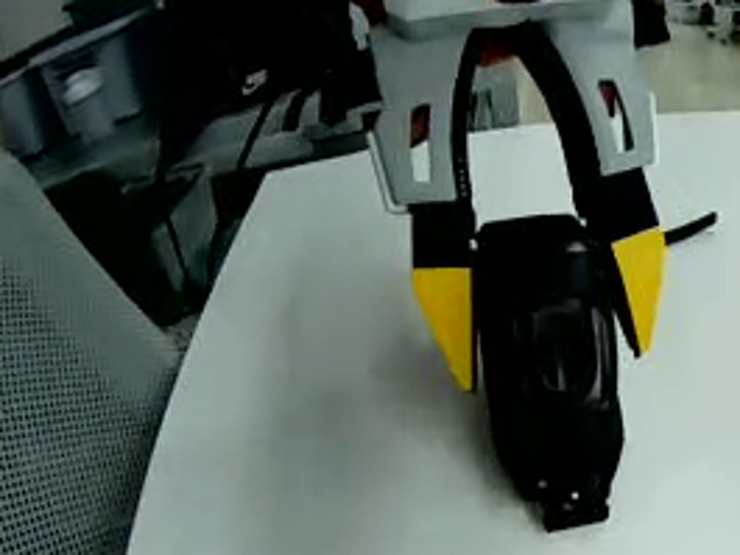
(1) Tell me which of the spot at 490,85 and the tape measure at 554,403 sits nearer to the lens.
Solution: the tape measure at 554,403
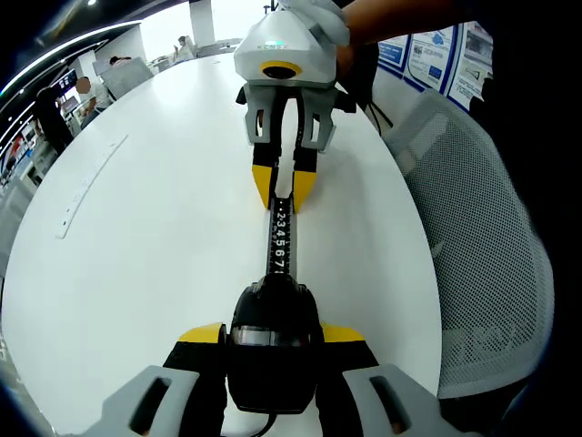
(2) Tell me which of the spot at 251,220 and the black tape measure case at 273,309 sits nearer to the lens.
Solution: the black tape measure case at 273,309
